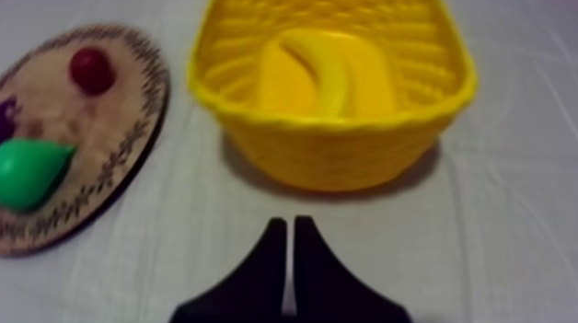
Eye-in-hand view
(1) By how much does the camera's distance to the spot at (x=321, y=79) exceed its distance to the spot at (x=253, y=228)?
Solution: 55 millimeters
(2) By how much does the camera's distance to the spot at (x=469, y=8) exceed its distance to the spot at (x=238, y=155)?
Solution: 120 millimeters
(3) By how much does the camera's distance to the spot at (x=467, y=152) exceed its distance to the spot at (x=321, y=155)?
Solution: 82 millimeters
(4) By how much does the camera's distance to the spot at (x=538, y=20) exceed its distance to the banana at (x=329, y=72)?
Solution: 98 millimeters
